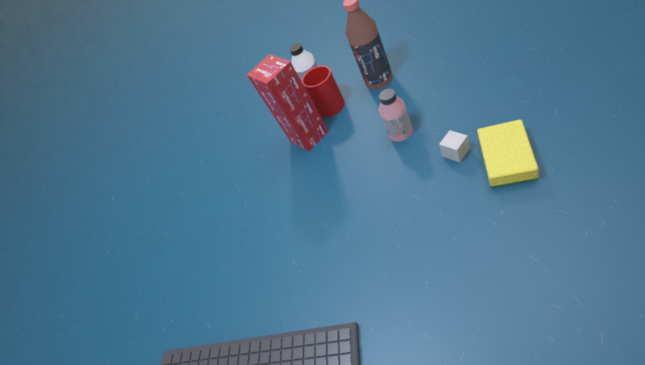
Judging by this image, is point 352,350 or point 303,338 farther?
point 303,338

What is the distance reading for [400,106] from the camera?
79.1cm

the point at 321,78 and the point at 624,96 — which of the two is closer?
the point at 624,96

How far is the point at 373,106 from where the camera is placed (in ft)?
3.078

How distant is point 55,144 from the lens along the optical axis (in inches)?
56.61

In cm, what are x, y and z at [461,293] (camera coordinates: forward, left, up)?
(62.0, -20.4, -16.3)

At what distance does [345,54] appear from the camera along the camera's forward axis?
3.605ft

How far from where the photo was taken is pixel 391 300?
655mm

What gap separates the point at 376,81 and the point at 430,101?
13.8 centimetres

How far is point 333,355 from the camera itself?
62.4 cm

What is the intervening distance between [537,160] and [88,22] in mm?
2229

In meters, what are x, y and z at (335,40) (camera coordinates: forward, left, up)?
(1.156, -0.036, 0.388)

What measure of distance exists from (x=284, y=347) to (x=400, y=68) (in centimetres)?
65.7

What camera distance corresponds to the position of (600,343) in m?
0.520

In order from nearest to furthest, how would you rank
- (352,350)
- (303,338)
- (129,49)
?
(352,350) < (303,338) < (129,49)

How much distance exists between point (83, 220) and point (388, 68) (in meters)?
0.864

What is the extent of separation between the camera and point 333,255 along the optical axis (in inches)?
29.34
